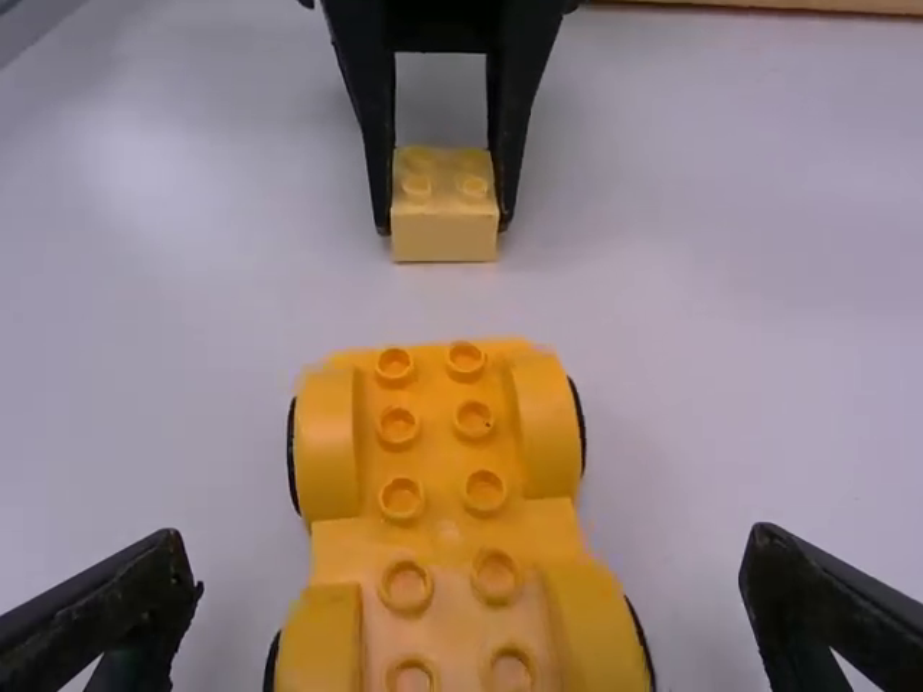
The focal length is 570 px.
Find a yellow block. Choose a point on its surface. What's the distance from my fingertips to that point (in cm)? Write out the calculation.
Where the fingertips would meet: pixel (467, 560), depth ~ 9.5 cm
Yellow block: pixel (443, 198), depth ~ 17.2 cm
Ahead = object depth - fingertip depth = 17.2 - 9.5 = 7.7 cm
Right of the fingertips ~ -0.7 cm
Down from the fingertips ~ -8.2 cm
Total distance = sqrt(ahead**2 + right**2 + down**2) = sqrt(7.7**2 + (-0.7)**2 + (-8.2)**2) = 11.3 cm
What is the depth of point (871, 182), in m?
0.215
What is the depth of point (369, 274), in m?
0.181
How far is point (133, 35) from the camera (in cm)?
28.4
